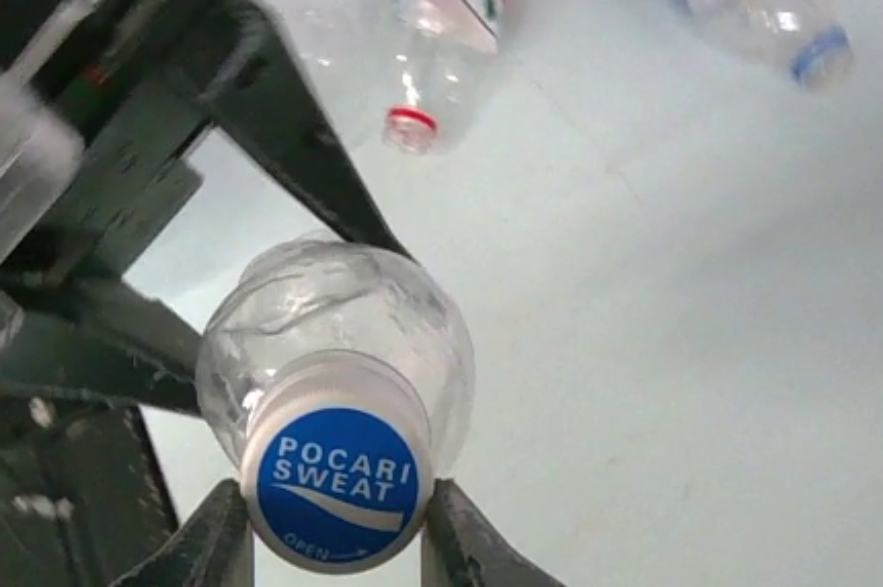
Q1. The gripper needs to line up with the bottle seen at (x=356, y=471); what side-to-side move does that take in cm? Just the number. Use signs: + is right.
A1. 0.3

